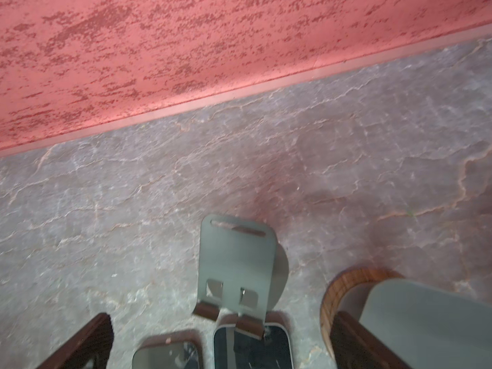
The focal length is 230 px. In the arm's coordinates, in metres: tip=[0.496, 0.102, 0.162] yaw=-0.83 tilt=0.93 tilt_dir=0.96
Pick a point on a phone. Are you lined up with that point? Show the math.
Phone: pixel (254, 368)
Where the gripper would land if lowered straight down: (250, 317)
Error right in the picture ≈ -0.006 m
Error up in the picture ≈ -0.039 m
Picture right, in the arm's axes = (cos(yaw), sin(yaw)) = (cos(-0.83), sin(-0.83)) = (0.675, -0.738)
Picture up, in the arm's axes = (-sin(yaw), cos(yaw)) = (0.738, 0.675)
Move = error right × picture right + error up × picture up = -0.006 × (0.675, -0.738) + (-0.039) × (0.738, 0.675) = (-0.033, -0.022) m
Target = tip + move = (0.496, 0.102) + (-0.033, -0.022) = (0.463, 0.080) m
Distance to move = √((-0.033)² + (-0.022)²) = 0.040 m
Lined up (within 0.02 m)? 0.040 ≥ 0.02, so no
